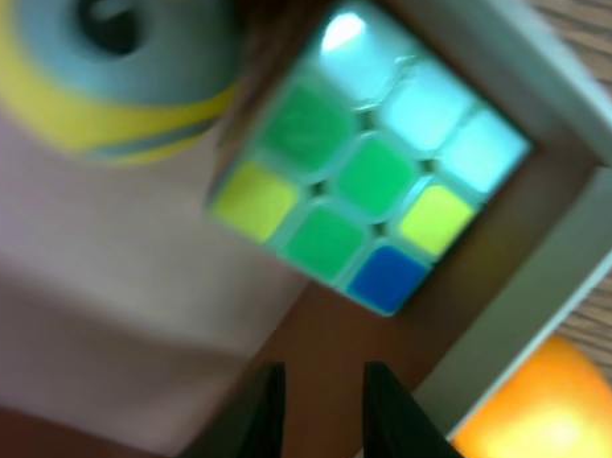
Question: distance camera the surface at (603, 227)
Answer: 78 millimetres

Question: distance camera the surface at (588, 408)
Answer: 145 millimetres

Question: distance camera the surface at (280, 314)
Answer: 173 millimetres

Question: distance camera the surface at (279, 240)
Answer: 99 millimetres

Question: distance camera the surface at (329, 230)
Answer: 99 millimetres

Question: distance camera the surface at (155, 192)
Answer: 147 millimetres

